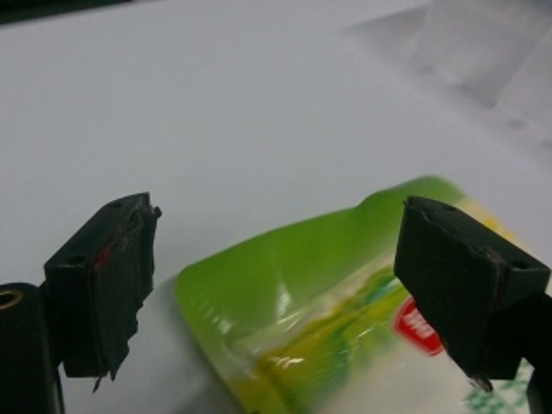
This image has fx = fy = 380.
[INFO] depth to the surface at <249, 247>: 14.7 centimetres.
[INFO] depth to the surface at <73, 199>: 16.3 centimetres.
[INFO] distance to the surface at <192, 321> minus distance to the surface at <421, 266>: 3.7 centimetres.
[INFO] 3D distance between the surface at <192, 321> and the surface at <73, 199>: 8.4 centimetres.
[INFO] depth of the surface at <304, 49>: 30.6 centimetres.
[INFO] farther from viewpoint the surface at <164, 102> vs the surface at <225, 323>: The surface at <164, 102>.
[INFO] dist the surface at <304, 49> to the surface at <164, 102>: 13.9 centimetres.
